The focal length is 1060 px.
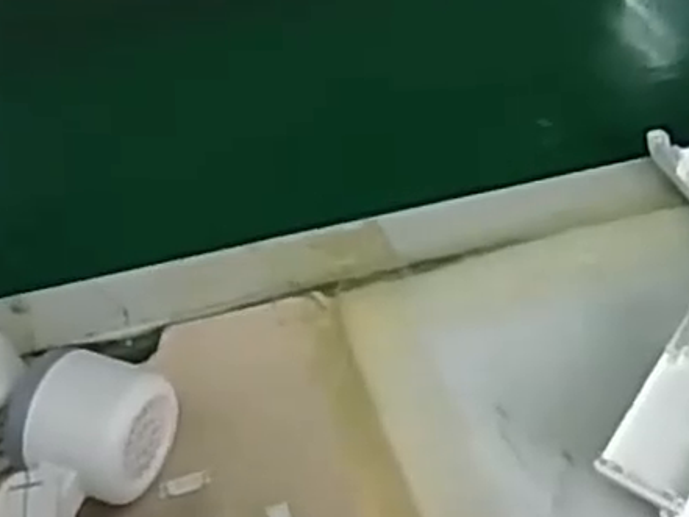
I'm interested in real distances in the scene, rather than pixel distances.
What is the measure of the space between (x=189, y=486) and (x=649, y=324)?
0.224 metres

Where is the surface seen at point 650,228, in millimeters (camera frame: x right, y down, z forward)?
(152, -15, 530)

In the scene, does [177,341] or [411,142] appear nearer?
[177,341]

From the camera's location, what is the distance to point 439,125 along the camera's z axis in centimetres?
71.5

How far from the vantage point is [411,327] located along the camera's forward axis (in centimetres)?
50.1

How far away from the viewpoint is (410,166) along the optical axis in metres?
0.705

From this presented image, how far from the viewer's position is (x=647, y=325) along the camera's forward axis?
1.629ft

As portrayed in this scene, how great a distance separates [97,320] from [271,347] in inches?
3.51

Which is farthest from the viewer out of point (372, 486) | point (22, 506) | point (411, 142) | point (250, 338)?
point (411, 142)

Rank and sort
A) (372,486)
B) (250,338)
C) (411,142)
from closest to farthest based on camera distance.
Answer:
1. (372,486)
2. (250,338)
3. (411,142)

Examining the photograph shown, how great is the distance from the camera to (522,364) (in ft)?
1.599

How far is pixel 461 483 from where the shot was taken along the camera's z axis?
18.01 inches

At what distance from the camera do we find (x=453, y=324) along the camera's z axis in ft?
1.640

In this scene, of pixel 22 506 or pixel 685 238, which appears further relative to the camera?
pixel 685 238

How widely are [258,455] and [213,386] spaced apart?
0.146ft

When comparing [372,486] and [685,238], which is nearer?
[372,486]

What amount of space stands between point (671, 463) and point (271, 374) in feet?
0.597

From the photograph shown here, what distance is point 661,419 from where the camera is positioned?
45.0 centimetres

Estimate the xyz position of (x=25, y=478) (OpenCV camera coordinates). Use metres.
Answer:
(-0.128, 0.088, 0.425)

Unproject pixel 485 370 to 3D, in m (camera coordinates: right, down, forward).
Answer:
(0.064, 0.051, 0.486)

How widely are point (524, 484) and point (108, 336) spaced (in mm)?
211

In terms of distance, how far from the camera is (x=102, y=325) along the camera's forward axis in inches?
20.59

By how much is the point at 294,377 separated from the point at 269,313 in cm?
3.9
